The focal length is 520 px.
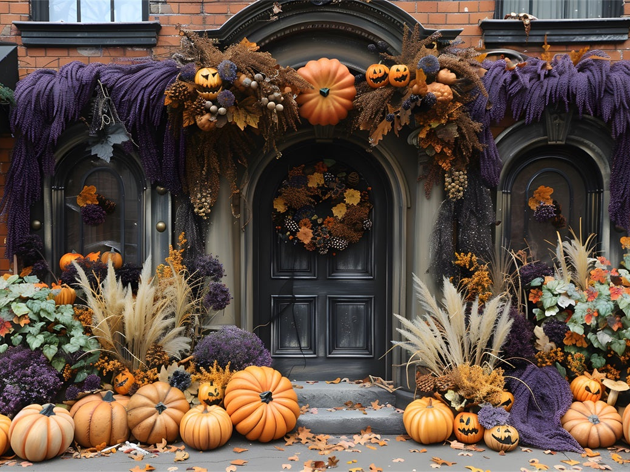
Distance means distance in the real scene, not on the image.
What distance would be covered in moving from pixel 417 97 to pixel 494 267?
73.4 inches

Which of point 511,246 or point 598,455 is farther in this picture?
point 511,246

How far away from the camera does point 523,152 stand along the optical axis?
5323mm

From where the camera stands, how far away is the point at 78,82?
501 cm

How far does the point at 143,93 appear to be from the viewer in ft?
16.1

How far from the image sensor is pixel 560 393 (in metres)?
4.62

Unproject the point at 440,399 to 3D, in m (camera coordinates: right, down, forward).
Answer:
(1.15, 1.50, 4.70)

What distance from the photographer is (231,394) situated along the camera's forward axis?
4455 mm

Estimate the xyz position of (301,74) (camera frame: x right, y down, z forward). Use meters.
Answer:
(-0.13, -1.56, 4.95)

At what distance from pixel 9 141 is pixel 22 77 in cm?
69

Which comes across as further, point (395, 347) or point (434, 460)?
point (395, 347)

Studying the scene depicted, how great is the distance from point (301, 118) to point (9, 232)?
3135 mm

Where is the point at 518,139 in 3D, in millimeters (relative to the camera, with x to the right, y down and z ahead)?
(2071, -984, 5249)

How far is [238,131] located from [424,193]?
193cm

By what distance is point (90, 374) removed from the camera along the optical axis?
463cm

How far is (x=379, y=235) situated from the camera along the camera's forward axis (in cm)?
564

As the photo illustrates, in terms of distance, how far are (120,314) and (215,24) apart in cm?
313

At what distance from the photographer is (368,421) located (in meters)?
4.82

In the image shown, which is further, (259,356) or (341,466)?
(259,356)

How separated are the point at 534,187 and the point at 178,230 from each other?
3.71 m

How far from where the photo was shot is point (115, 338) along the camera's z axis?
4.82 metres
